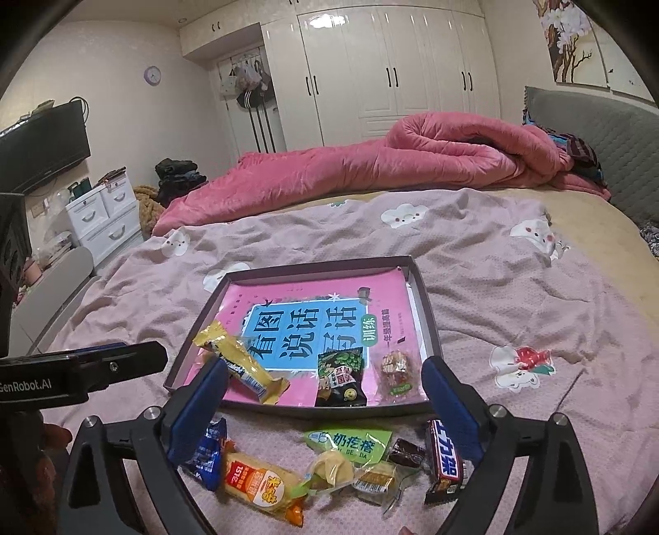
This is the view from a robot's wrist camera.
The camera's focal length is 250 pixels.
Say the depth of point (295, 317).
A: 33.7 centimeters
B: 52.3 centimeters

A

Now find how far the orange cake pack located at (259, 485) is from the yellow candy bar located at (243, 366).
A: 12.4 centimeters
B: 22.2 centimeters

A

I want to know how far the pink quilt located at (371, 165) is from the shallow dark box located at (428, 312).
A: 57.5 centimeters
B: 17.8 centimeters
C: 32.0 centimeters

A

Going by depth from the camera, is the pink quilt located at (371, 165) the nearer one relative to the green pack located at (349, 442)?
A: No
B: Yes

A

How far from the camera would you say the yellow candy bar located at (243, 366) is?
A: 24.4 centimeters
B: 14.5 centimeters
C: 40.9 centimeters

A

